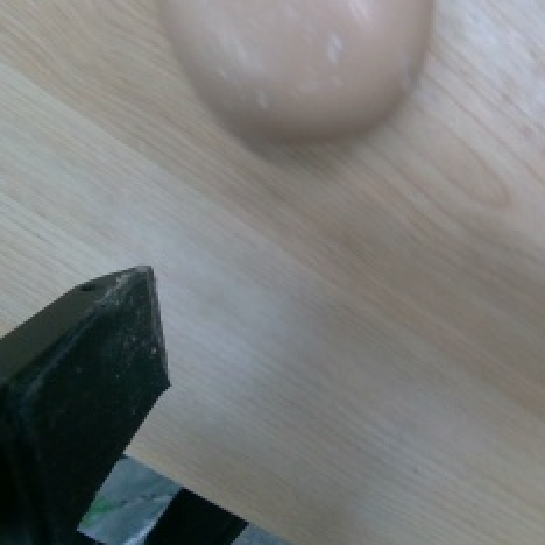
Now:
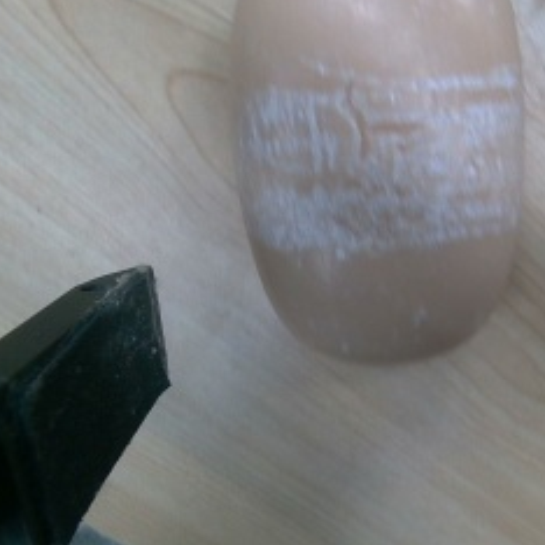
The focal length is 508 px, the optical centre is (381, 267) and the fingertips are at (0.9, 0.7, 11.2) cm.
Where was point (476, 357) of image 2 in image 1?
[416, 156]
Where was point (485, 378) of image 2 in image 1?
[428, 179]
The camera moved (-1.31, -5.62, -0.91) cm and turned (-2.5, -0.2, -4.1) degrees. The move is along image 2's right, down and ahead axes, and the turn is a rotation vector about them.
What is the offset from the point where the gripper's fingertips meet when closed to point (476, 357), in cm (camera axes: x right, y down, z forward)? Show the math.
Match in image 1: (416, 156)
Lens distortion: small
Without the rotation = (416, 156) rotated by (2.5, 0.2, 4.1) degrees = (427, 135)
Shift in y = 135 − 357 = -222 px
Pixels from centre = 135 − 267 = -132 px
Depth = (focal length × move down − pixels from centre × move ahead) ÷ shift = (508 × (-5.62) − (-132) × (-0.91)) ÷ (-222) = (-2854.96 − 120.12) ÷ (-222) = -2975.08 ÷ (-222) = 13.4 cm
Right of the camera = (x − centre x) × depth ÷ focal length = (476 − 381) × 13.4 ÷ 508 = 2.5 cm
Down from the camera = (y − centre y) × depth ÷ focal length = (357 − 267) × 13.4 ÷ 508 = 2.4 cm
From the fingertips = (right, down, depth) − fingertips = (2.5, 2.4, 13.4) − (0.9, 0.7, 11.2) = (1.6, 1.7, 2.2) cm
Is that point where the fingertips would close? no
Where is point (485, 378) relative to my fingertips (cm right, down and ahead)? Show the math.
Match in image 1: (428, 179)
Lens distortion: small
Without the rotation = (428, 179) rotated by (2.5, 0.2, 4.1) degrees = (437, 160)
Shift in y = 160 − 378 = -218 px
Pixels from centre = 160 − 267 = -107 px
Depth = (focal length × move down − pixels from centre × move ahead) ÷ shift = (508 × (-5.62) − (-107) × (-0.91)) ÷ (-218) = (-2854.96 − 97.37) ÷ (-218) = -2952.33 ÷ (-218) = 13.5 cm
Right of the camera = (x − centre x) × depth ÷ focal length = (485 − 381) × 13.5 ÷ 508 = 2.8 cm
Down from the camera = (y − centre y) × depth ÷ focal length = (378 − 267) × 13.5 ÷ 508 = 2.9 cm
From the fingertips = (right, down, depth) − fingertips = (2.8, 2.9, 13.5) − (0.9, 0.7, 11.2) = (1.9, 2.2, 2.3) cm
Is that point where the fingertips would close? no
